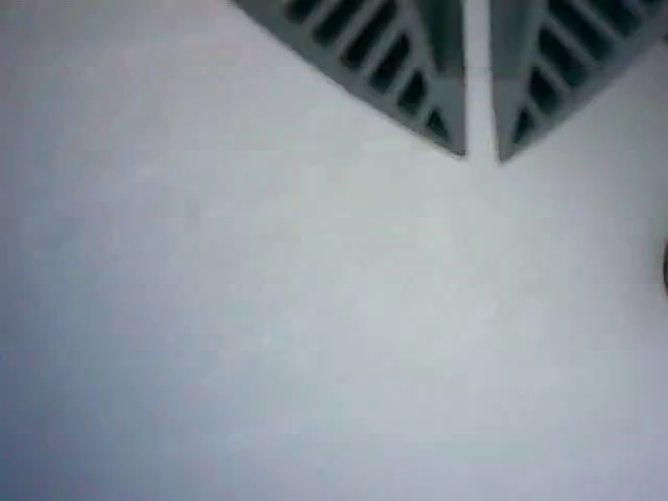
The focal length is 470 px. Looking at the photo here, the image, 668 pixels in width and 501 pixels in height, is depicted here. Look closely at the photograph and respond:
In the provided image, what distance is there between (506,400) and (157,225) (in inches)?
5.50

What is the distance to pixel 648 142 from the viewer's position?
7.51 inches

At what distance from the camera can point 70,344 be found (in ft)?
0.546

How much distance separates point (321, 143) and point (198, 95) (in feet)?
0.190

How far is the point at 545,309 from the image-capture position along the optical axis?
168 millimetres

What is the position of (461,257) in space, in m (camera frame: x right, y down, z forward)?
(0.051, 0.005, 0.175)

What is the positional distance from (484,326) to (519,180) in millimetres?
61

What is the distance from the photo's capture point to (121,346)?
0.545 ft

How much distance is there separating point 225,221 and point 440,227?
82 millimetres

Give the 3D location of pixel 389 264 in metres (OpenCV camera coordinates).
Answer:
(0.025, 0.007, 0.175)

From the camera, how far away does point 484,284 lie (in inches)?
6.76

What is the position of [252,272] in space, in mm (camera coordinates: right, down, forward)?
(-26, 10, 175)

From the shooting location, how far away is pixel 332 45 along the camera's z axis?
0.063 meters

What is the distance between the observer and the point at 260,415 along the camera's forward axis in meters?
0.157

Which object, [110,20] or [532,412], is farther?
[110,20]

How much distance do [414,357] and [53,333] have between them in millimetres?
127

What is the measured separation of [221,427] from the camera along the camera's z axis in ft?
0.513

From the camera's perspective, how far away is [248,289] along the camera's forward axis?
0.567 feet

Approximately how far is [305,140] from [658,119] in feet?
0.475
